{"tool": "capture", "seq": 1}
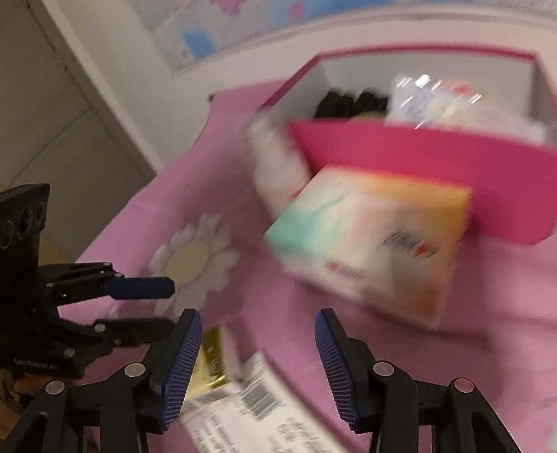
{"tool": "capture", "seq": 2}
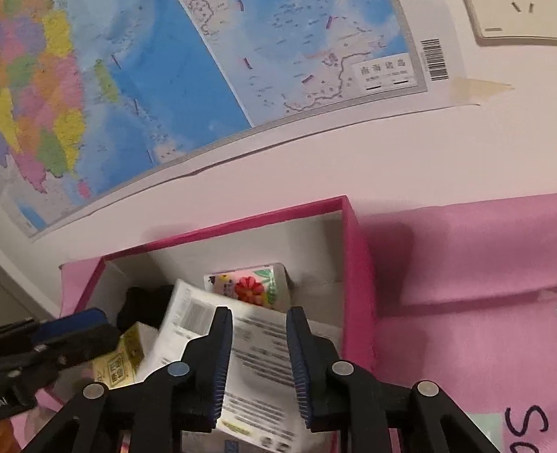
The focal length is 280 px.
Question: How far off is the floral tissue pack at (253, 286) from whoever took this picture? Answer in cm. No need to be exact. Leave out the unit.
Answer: 22

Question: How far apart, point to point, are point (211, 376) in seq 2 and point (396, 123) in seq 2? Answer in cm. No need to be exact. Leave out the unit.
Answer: 18

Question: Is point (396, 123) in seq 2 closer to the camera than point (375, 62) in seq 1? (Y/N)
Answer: Y

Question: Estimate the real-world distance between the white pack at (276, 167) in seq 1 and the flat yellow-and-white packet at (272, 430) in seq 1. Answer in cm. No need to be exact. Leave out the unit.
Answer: 19

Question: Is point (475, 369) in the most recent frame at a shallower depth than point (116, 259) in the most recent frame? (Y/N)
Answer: Y

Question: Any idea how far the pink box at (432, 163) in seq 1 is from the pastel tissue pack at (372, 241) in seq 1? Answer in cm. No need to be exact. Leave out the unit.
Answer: 7

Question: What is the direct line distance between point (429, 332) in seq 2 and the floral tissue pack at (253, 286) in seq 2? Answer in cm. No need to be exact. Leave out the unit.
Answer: 14

